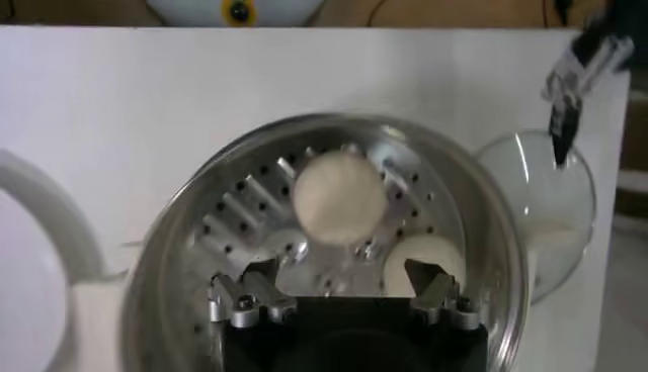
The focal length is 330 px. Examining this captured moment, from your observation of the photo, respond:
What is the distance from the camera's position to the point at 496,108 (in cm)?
48.5

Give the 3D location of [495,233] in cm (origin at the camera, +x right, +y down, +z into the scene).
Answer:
(14.5, 3.9, 28.6)

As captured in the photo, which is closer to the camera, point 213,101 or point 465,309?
point 465,309

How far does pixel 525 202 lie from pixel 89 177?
1.985 feet

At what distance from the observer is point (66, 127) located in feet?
1.188

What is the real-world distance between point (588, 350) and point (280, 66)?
0.743 m

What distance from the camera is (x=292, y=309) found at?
0.486ft

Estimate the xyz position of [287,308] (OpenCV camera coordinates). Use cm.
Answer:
(-1.8, 5.4, 14.7)

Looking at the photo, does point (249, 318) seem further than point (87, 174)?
No

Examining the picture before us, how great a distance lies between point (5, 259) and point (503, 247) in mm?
515

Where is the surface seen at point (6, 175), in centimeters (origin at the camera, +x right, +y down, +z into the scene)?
(-34.7, -1.3, 35.6)

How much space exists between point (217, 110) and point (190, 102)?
1.21 inches

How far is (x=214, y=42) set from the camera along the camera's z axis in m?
0.385

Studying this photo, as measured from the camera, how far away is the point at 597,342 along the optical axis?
2.035 ft

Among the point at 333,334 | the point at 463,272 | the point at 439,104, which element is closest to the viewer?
the point at 333,334

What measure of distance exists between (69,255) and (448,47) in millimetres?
544

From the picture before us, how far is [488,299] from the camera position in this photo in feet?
0.979

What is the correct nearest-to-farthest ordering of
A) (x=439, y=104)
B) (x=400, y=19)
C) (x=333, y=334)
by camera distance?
(x=333, y=334)
(x=439, y=104)
(x=400, y=19)

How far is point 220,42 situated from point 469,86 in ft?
1.111

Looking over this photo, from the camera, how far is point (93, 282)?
0.393 m

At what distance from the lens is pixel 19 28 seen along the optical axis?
1.113ft

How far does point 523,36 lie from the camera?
1.570ft

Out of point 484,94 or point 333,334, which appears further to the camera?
point 484,94
